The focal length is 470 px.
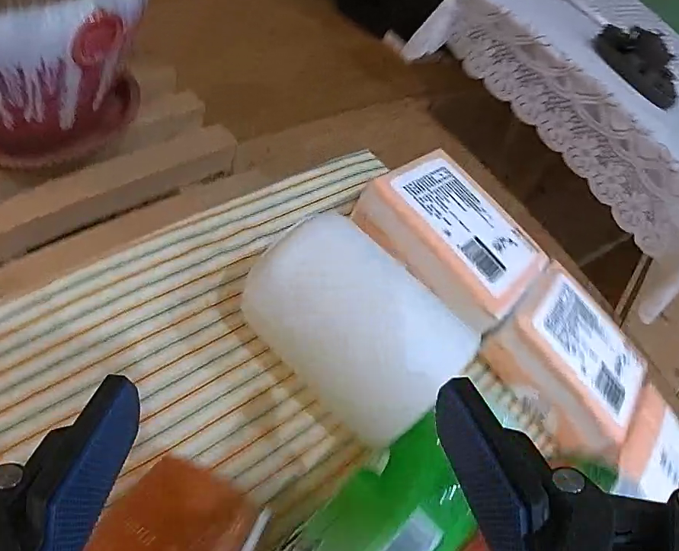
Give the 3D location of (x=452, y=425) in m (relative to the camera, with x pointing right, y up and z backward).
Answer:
(0.027, -0.035, -0.105)

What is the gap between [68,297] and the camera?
21.1 centimetres

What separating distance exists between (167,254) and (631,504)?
239mm

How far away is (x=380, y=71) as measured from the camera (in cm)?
106.6

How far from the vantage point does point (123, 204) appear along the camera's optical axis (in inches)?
11.55

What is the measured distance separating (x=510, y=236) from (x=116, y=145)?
10.99 inches

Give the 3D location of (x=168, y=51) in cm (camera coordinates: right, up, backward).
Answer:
(-34.9, 46.9, -85.4)

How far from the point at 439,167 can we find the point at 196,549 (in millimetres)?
257

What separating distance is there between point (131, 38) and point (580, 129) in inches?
31.52

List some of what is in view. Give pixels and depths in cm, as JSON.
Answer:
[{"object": "green bottle", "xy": [383, 537], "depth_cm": 14.6}]

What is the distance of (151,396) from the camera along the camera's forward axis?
202 millimetres

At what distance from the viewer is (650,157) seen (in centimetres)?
69.2

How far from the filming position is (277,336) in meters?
0.209

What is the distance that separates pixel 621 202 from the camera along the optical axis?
76.7 centimetres

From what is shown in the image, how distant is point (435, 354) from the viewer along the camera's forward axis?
0.185m

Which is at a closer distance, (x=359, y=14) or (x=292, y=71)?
(x=292, y=71)

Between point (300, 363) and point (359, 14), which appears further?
point (359, 14)

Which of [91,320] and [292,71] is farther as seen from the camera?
[292,71]
